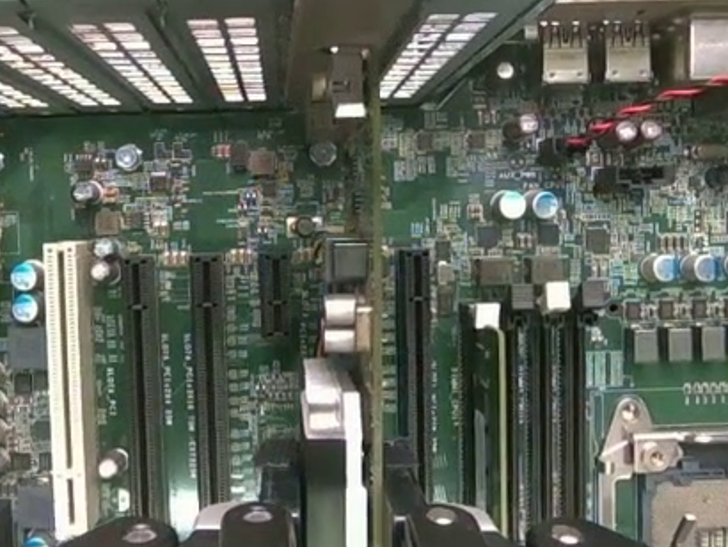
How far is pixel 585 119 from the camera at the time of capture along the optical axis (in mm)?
217

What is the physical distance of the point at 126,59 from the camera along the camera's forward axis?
136mm

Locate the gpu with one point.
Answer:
[334, 430]

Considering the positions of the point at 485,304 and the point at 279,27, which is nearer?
the point at 279,27

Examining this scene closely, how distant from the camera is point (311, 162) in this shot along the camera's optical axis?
0.210 metres

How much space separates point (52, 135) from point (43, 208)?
0.072 feet

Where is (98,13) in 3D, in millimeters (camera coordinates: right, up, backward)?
(-42, 41, -105)

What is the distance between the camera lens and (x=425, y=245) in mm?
215

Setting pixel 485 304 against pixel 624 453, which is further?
pixel 624 453

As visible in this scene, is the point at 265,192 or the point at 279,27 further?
the point at 265,192

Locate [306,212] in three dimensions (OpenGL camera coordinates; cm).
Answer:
(-1.8, 1.9, -21.0)

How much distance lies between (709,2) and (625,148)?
46mm

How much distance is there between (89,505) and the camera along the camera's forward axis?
0.656 ft

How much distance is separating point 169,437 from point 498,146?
13.3 centimetres

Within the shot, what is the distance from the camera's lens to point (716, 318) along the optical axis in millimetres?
227

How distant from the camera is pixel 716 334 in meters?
0.222

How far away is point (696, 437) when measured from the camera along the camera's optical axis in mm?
224

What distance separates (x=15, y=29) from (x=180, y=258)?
0.338 feet

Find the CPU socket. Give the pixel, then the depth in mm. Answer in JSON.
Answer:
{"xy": [725, 475], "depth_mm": 229}
